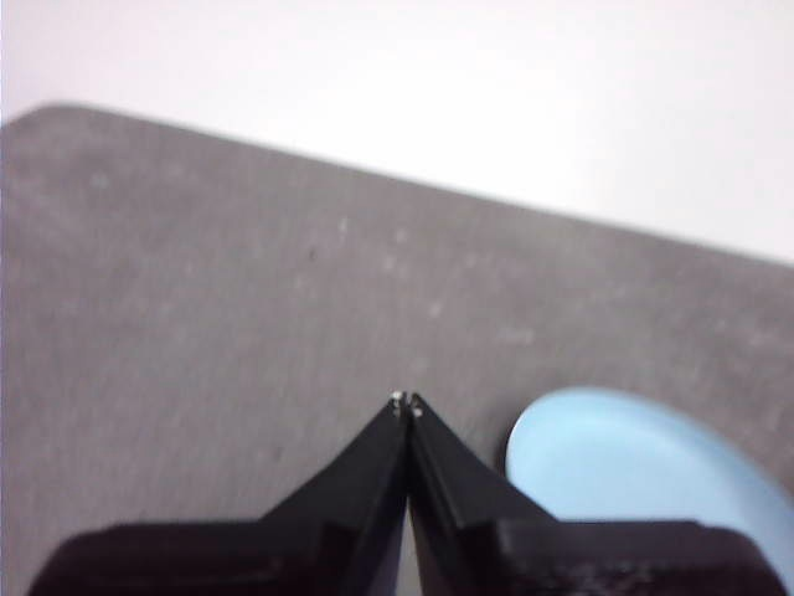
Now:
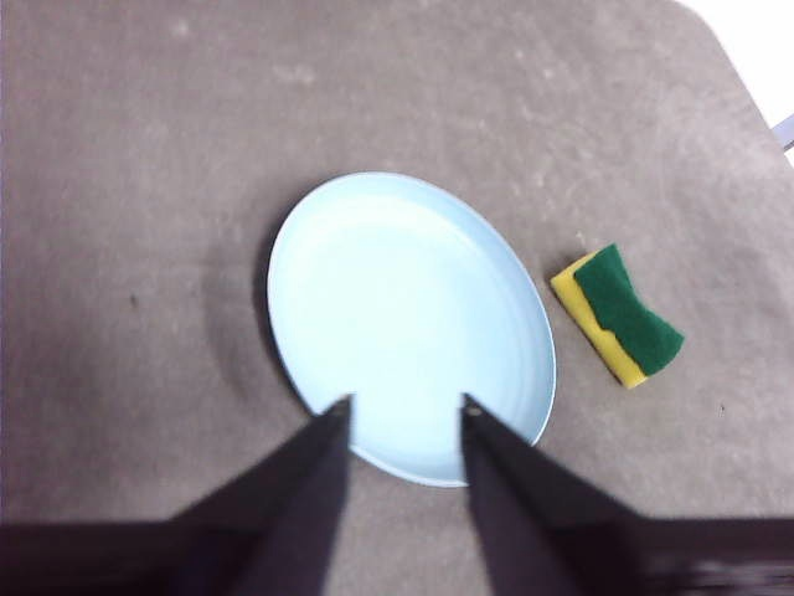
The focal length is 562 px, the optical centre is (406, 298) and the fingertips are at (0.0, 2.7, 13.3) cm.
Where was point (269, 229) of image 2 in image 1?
[504, 432]
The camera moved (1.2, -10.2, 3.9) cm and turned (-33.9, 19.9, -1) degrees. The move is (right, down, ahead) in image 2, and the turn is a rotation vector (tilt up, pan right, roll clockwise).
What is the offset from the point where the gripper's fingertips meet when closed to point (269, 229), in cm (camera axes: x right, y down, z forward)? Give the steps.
In image 1: (504, 432)
Lens distortion: small
Without the rotation = (504, 432) rotated by (33.9, -19.9, 1) degrees = (301, 84)
Shift in y = 84 - 229 = -145 px
Pixels from centre = 84 - 298 = -214 px
Depth = (focal length * move down - pixels from centre * move ahead) / shift = (562 * (-10.2) - (-214) * 3.9) / (-145) = (-5732.4 - (-834.6)) / (-145) = -4897.8 / (-145) = 33.8 cm
Right of the camera = (x - centre x) * depth / focal length = (269 - 406) * 33.8 / 562 = -8.2 cm
Down from the camera = (y - centre y) * depth / focal length = (229 - 298) * 33.8 / 562 = -4.1 cm
From the fingertips = (right, down, depth) - fingertips = (-8.2, -4.1, 33.8) - (0.0, 2.7, 13.3) = (-8.2, -6.8, 20.5) cm
Between the fingers? no
